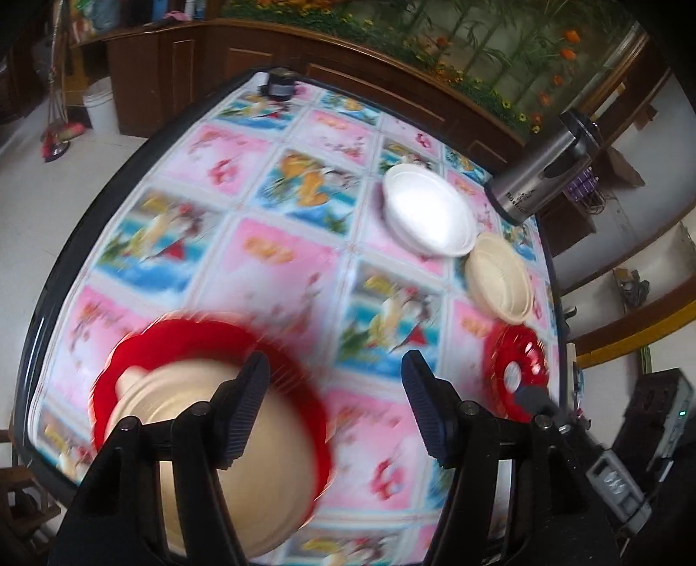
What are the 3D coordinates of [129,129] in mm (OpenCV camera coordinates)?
(-1261, -962, 1070)

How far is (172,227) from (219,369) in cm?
18.8

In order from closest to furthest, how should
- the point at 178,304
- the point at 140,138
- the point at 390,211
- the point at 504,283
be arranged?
the point at 178,304, the point at 390,211, the point at 504,283, the point at 140,138

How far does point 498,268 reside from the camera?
1.288 feet

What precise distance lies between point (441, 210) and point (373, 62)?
3.189ft

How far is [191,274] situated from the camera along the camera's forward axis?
0.820ft

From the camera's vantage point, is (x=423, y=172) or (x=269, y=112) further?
(x=269, y=112)

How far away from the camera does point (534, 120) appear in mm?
864

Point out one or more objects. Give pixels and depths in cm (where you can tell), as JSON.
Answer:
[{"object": "white bowl", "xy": [429, 209], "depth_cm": 37.5}, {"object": "steel flask", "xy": [544, 174], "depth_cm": 35.6}, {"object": "red plate", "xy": [144, 348], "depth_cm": 17.6}, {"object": "patterned tablecloth", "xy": [279, 244], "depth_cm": 29.4}, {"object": "cream bowl", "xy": [248, 455]}]

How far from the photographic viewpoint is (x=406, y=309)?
1.024 ft

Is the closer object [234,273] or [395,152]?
[234,273]

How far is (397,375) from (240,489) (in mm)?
196

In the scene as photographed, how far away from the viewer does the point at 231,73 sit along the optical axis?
0.95 meters

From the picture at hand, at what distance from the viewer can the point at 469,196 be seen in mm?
471

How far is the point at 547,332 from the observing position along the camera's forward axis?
39.9cm

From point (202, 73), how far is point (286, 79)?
1.10 meters

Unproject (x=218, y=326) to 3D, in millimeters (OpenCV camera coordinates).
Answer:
(-92, 32, 198)

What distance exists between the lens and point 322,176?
359 millimetres
